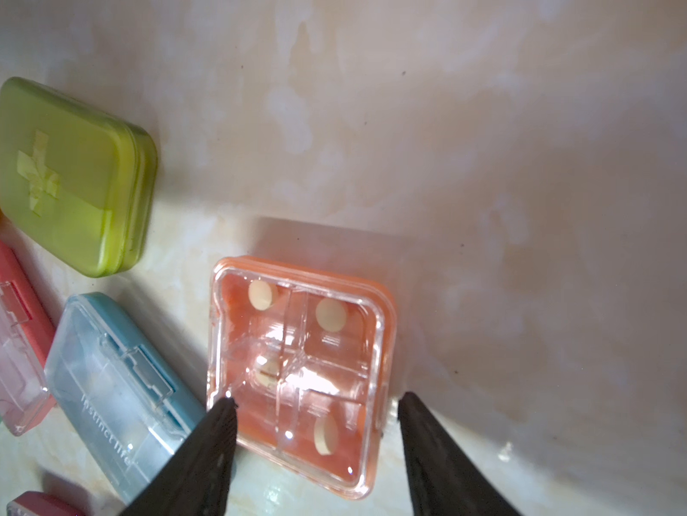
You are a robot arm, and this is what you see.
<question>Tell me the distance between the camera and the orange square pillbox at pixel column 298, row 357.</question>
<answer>About 103 mm.</answer>
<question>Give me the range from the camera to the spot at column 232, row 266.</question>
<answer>102 mm.</answer>
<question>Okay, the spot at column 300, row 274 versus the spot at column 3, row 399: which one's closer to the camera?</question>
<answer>The spot at column 300, row 274 is closer.</answer>
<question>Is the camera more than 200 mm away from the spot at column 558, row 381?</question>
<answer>no</answer>
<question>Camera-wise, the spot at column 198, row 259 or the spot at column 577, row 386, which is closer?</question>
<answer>The spot at column 577, row 386 is nearer.</answer>
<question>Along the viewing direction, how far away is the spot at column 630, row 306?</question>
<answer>Close to 90 mm.</answer>
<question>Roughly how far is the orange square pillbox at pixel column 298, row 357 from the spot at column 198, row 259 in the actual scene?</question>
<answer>It comes to 70 mm.</answer>
